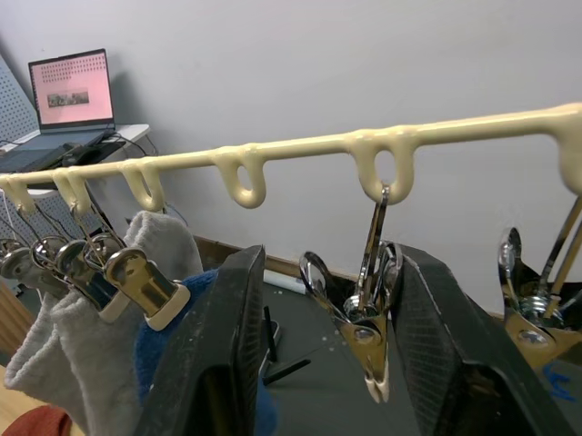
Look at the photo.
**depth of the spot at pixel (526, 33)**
58.8 cm

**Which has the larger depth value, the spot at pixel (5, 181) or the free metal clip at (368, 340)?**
the spot at pixel (5, 181)

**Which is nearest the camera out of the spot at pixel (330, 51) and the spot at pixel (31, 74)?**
the spot at pixel (330, 51)

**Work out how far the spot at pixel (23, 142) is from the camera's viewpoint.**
113.4 cm

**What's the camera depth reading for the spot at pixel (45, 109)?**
115.9 cm

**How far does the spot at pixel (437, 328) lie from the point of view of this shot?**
6.7 cm

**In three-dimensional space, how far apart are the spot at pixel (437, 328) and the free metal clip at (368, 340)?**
3.5 cm

